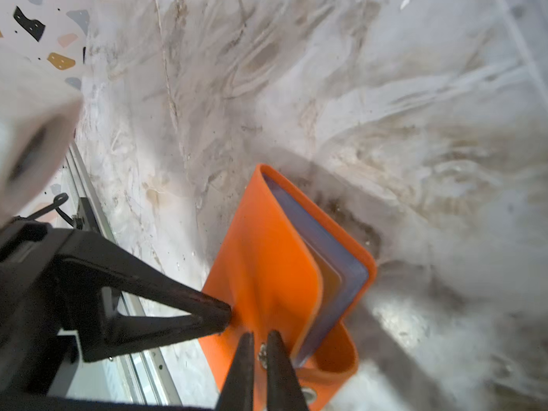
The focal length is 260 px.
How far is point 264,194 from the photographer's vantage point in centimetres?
11.4

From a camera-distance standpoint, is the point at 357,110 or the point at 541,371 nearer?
the point at 541,371

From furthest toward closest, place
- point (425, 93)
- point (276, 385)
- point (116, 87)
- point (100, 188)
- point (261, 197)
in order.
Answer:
1. point (100, 188)
2. point (116, 87)
3. point (261, 197)
4. point (425, 93)
5. point (276, 385)

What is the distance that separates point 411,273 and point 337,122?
0.206ft

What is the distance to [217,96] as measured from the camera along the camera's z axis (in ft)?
0.561

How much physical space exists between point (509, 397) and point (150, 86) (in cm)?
29.3

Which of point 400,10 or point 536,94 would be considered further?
point 400,10

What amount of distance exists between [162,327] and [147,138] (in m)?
0.178

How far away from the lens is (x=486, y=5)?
0.080 m

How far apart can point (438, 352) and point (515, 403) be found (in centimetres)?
1.9

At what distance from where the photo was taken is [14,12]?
0.396 metres

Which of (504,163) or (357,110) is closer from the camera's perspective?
(504,163)

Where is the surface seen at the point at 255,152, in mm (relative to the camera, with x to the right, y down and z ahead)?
(-11, -28, 147)

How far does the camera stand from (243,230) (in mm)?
127

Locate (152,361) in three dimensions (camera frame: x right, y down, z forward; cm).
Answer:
(-11.4, 13.6, 24.3)

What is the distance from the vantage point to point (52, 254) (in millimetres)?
103

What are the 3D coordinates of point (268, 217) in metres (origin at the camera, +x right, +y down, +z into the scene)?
(-0.003, 0.005, 0.111)

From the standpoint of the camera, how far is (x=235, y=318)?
0.129 metres

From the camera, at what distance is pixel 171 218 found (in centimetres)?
21.4

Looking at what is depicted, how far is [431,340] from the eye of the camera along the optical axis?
0.301ft

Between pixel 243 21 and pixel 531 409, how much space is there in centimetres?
19.5

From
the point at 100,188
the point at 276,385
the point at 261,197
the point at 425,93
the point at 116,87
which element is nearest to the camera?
the point at 276,385

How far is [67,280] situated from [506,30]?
17.6 centimetres
